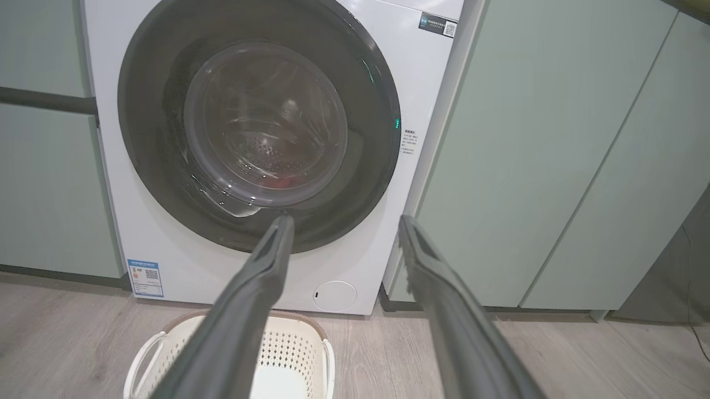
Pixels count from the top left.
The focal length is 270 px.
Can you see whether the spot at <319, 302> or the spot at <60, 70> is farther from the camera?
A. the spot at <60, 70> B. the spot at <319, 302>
B
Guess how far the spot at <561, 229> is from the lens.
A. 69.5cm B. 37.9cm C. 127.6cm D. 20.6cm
A
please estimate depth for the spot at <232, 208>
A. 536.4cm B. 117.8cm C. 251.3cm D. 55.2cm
D
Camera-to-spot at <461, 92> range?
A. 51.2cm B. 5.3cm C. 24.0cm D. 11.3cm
A
